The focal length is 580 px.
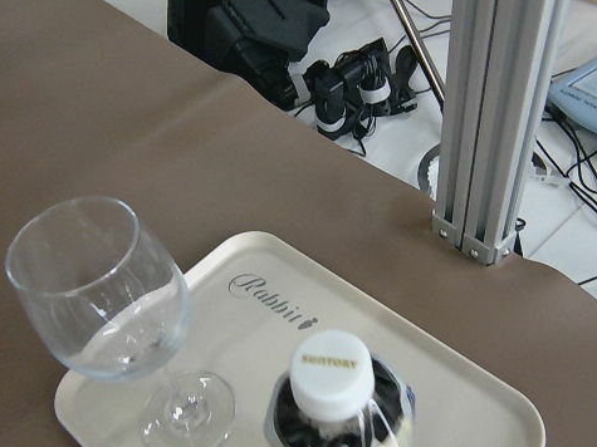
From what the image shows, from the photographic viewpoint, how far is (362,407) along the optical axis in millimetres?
241

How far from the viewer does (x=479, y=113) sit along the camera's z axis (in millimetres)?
384

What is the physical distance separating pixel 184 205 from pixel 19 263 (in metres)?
0.31

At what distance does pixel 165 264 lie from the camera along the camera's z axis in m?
0.28

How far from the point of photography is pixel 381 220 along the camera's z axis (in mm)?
537

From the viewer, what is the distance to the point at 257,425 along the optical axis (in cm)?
40.9

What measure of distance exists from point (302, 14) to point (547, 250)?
456 millimetres

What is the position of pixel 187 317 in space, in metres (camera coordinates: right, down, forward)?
(-0.055, 0.047, 0.292)

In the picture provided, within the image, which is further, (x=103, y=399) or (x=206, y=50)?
(x=206, y=50)

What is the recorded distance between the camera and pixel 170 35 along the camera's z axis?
79.4cm

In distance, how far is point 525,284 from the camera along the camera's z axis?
0.47 meters

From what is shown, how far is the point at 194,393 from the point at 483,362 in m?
0.21

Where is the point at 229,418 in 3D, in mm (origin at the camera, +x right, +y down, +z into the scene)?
(-49, 139, 413)

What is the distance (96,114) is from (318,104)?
26.3cm

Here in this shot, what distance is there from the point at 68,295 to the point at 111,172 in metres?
0.39

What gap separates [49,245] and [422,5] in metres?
0.94

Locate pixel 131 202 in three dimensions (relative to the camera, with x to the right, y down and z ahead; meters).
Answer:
(-0.164, -0.020, 0.588)

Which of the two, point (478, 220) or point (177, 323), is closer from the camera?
point (177, 323)

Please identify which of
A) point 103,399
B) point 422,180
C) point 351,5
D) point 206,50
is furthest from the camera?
point 351,5

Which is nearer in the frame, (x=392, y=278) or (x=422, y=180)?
(x=392, y=278)

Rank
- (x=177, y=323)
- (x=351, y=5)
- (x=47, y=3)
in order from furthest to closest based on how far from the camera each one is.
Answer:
1. (x=351, y=5)
2. (x=47, y=3)
3. (x=177, y=323)

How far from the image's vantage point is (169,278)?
0.914ft

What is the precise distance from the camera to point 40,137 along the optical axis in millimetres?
680
